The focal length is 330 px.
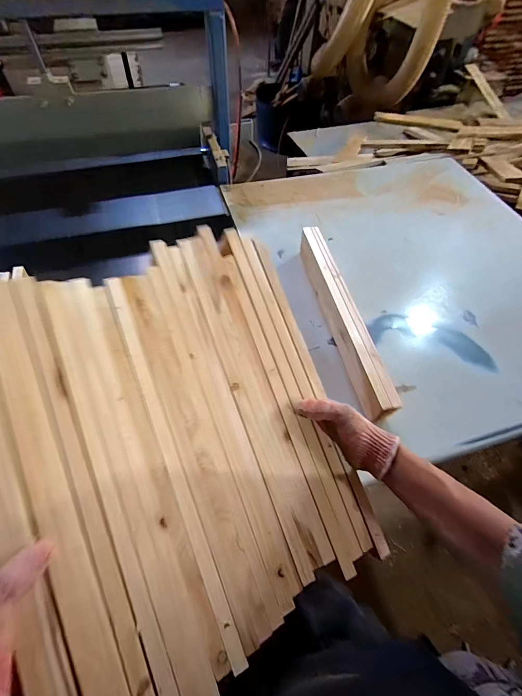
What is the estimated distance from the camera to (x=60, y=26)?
64.82 inches

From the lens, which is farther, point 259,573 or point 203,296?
point 203,296

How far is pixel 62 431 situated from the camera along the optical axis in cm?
35.9

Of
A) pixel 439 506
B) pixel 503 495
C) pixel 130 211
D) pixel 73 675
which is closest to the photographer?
pixel 73 675

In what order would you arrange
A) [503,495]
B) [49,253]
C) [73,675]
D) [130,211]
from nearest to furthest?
[73,675] → [49,253] → [130,211] → [503,495]

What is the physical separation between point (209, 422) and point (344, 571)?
0.26 m

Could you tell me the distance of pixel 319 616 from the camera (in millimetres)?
511

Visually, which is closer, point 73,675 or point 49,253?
point 73,675

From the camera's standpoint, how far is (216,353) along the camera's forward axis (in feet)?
1.47

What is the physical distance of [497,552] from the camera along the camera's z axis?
1.154ft

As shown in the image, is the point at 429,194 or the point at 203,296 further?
the point at 429,194

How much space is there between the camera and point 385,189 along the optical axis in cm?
102.0

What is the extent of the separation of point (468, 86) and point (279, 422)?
2637mm

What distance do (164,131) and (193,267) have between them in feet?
2.92

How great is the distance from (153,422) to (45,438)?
4.40 inches

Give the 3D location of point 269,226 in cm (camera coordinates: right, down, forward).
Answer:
(2.3, -33.5, 90.1)

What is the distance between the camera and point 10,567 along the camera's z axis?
0.30 m

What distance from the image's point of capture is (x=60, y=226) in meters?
0.91

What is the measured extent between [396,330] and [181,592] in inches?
25.21

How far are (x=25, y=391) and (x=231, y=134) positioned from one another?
3.489 ft

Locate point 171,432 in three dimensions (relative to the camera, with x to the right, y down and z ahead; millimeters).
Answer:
(-110, 104, 399)

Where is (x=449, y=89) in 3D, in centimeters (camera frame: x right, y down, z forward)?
(110.5, -151.5, 192.6)

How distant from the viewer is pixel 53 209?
3.364ft
